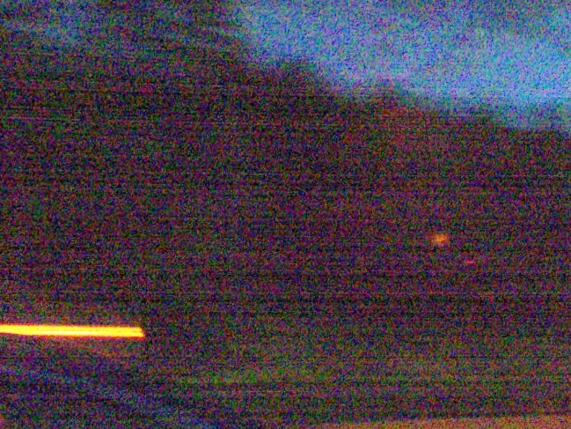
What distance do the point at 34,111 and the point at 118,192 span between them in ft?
9.75

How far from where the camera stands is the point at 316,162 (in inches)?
1336

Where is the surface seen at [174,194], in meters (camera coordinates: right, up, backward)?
(-3.38, 0.54, -30.21)

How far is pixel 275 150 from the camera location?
3509 centimetres

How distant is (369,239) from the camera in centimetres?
3222

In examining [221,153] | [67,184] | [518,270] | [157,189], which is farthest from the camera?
[518,270]

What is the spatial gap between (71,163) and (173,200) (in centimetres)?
344

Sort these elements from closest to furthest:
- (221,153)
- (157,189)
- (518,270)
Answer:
(157,189) → (221,153) → (518,270)

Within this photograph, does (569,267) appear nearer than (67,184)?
No

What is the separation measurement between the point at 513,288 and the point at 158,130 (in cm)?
1452

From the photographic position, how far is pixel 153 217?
29699 millimetres

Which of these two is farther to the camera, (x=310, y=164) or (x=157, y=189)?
(x=310, y=164)

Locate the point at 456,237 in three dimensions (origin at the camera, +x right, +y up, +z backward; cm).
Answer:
(627, -72, -3219)

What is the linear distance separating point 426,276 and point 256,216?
673cm

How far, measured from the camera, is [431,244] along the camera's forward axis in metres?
31.4

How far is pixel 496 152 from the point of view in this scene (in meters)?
37.0

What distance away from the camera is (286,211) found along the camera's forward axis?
114ft

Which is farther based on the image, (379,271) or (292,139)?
(292,139)

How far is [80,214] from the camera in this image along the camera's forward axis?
29270 mm

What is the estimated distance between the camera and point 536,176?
37.4m

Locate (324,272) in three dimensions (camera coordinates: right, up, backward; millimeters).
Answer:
(1426, -2023, -32942)

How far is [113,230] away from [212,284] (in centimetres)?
373

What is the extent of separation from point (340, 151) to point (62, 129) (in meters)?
10.4
